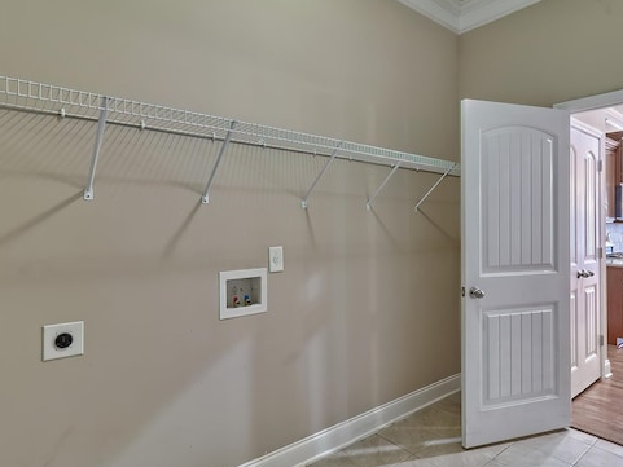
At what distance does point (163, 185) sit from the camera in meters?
1.54

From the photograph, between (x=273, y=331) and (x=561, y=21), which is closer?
(x=273, y=331)

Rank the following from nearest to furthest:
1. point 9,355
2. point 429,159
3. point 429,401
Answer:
1. point 9,355
2. point 429,159
3. point 429,401

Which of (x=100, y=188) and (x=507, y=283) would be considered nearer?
(x=100, y=188)

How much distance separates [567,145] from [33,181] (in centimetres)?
288

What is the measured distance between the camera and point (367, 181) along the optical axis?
230 centimetres

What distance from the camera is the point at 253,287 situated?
1840 mm

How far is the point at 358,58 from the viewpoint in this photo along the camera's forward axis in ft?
7.40

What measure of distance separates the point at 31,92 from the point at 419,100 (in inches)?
89.9

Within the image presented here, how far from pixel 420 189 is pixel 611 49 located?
4.50 feet

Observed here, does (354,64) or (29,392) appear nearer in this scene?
(29,392)

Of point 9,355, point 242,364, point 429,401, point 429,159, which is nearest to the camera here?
point 9,355

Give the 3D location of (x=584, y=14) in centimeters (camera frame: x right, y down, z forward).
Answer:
(172, -138, 230)

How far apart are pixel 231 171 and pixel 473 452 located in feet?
6.81

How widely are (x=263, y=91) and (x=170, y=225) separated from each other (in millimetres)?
828

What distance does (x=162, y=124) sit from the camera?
5.01ft

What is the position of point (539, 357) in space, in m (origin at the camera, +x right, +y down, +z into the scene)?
(1.43, 0.78, 2.36)

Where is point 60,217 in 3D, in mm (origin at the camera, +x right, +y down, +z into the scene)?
(-912, -58, 1312)

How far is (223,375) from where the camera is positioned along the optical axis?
172cm

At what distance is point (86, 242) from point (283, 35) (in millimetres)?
1395

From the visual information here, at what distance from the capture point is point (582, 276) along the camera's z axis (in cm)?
293

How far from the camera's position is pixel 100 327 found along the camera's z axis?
1.41m

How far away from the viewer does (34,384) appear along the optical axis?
1.28 m
